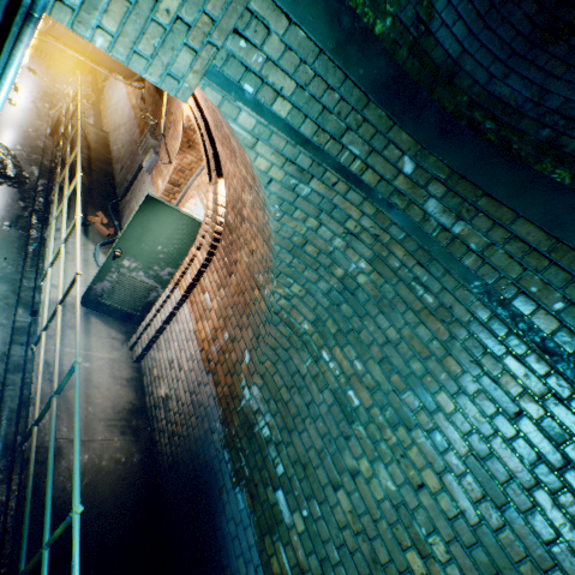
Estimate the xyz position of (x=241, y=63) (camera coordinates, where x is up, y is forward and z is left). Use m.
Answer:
(1.31, 2.11, 0.27)

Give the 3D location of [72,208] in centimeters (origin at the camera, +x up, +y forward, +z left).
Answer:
(158, 727, 427)

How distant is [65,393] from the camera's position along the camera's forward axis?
453 cm

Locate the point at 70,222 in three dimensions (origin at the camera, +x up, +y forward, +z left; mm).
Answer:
(1229, 6893, 4083)

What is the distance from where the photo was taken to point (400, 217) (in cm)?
300

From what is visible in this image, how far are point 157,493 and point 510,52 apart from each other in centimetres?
526

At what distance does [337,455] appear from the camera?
3.01 metres

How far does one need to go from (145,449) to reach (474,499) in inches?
147

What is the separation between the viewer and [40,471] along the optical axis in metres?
3.80

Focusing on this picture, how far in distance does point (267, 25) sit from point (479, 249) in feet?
6.39

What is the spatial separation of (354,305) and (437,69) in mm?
1829

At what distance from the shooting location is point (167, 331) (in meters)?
5.31

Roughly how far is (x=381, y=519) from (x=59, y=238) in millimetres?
6331

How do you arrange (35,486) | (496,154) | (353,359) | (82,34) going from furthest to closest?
(35,486) > (353,359) > (496,154) > (82,34)

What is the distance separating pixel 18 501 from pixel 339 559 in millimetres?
2914

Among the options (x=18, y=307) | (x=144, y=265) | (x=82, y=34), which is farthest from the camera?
(x=18, y=307)

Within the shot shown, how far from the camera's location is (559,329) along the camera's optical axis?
2.25m

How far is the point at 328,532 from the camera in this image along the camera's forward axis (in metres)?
2.91

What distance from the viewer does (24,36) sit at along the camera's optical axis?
1.17 metres

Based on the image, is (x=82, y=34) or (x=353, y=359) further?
(x=353, y=359)

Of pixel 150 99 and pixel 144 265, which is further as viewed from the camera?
pixel 150 99

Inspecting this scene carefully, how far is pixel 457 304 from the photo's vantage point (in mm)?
2666
